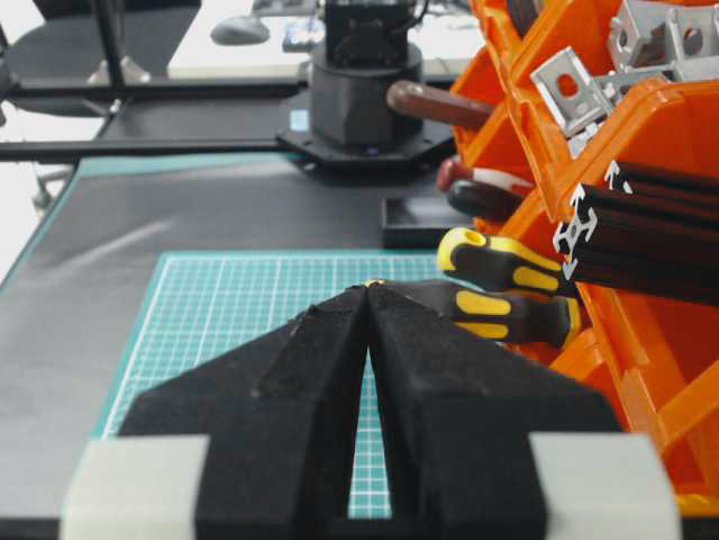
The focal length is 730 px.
How far is the spot at column 144, row 370 from me, looking through this camera in meters? Round it.
0.49 m.
Work out which of the spot at column 573, row 259 and the corner brachets at column 584, row 84 is closer to the camera.
The spot at column 573, row 259.
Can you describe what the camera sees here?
The view looks over a dark work table with a green gridded mat on it, past the two dark jaws of a gripper with pale pads. On the right, orange bins hold hand tools, metal brackets and dark metal bars. A black robot-like base stands further back, with a computer mouse on a white surface behind it.
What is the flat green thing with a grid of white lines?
It looks like a cutting mat.
Farther one, the spot at column 154, row 437 or the spot at column 537, row 136?
The spot at column 537, row 136.
What is the distance between the camera and the spot at column 206, row 486 in meters? Round it.
0.07 m.
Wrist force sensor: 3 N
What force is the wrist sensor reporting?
The wrist sensor is reporting a force of 3 N.
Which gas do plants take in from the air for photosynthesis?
Carbon dioxide
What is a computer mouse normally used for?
Moving a pointer on a screen
